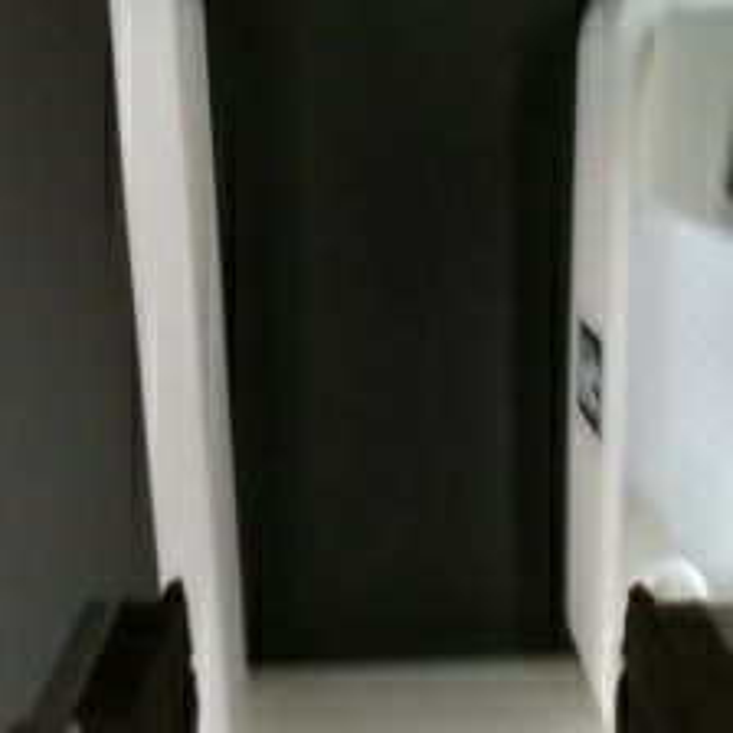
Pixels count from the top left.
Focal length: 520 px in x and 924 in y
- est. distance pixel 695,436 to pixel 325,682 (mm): 164
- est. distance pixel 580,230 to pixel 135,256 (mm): 171
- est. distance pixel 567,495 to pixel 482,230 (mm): 74
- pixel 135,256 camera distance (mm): 198
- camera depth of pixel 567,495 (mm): 217
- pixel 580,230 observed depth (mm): 199
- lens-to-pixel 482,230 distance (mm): 201
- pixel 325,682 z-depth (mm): 228
